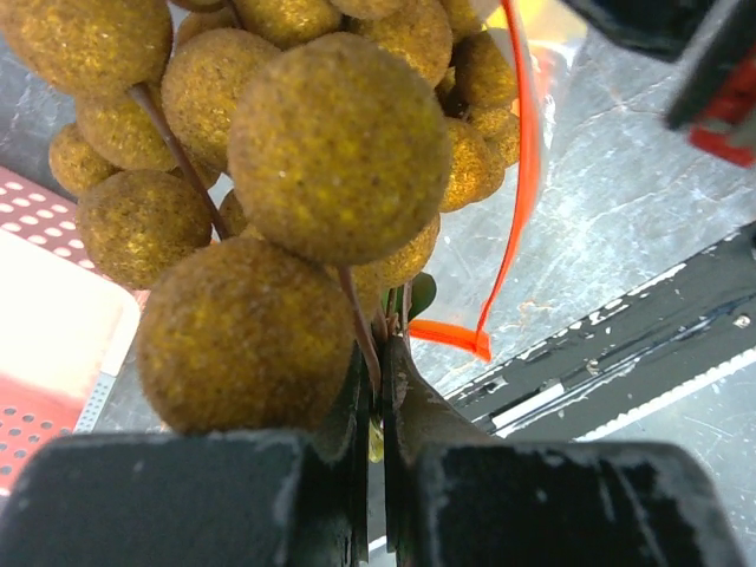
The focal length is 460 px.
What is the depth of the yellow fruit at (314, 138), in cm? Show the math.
Actual span ≈ 2.7 cm
Endpoints: (240, 103), (439, 198)
Span in the image = √((439 − 240)² + (198 − 103)²) = 221 px
Depth = focal length × actual span ÷ span in the image = 460 × 2.7 ÷ 221 = 5.6 cm
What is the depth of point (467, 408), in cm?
42.0
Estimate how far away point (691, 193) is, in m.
0.341
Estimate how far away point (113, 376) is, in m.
0.298
